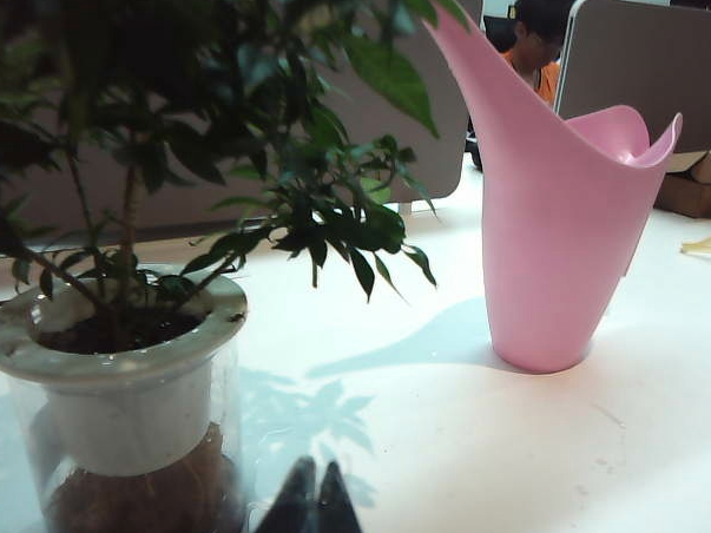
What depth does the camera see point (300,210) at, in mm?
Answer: 237 millimetres
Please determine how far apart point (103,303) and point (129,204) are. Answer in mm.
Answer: 65 millimetres
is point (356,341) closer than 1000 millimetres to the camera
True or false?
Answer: True
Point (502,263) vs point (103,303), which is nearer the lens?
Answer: Point (103,303)
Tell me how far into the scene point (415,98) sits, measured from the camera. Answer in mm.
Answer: 173 millimetres
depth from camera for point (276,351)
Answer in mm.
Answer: 481 millimetres
